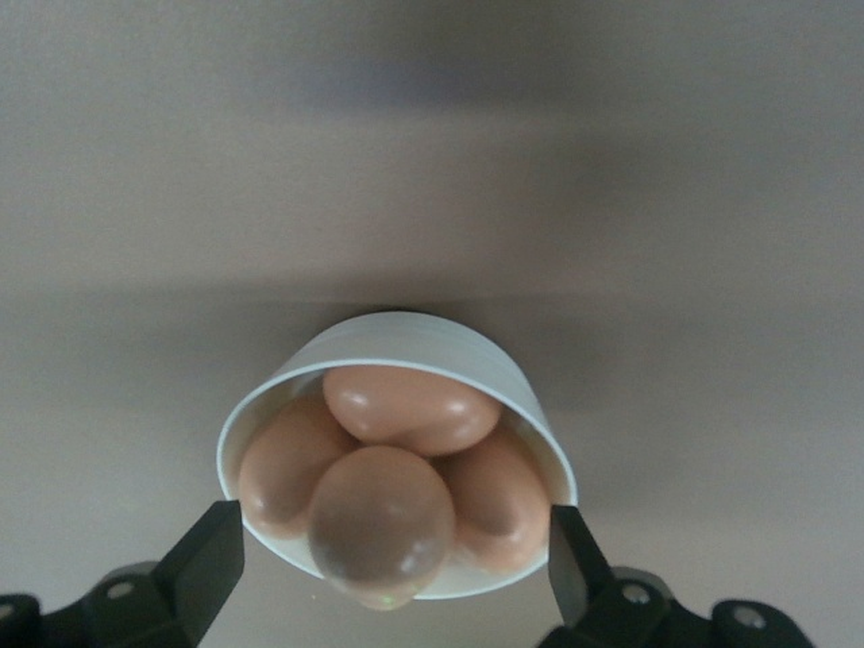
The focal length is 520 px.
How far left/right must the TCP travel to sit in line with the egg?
left by 0.004 m
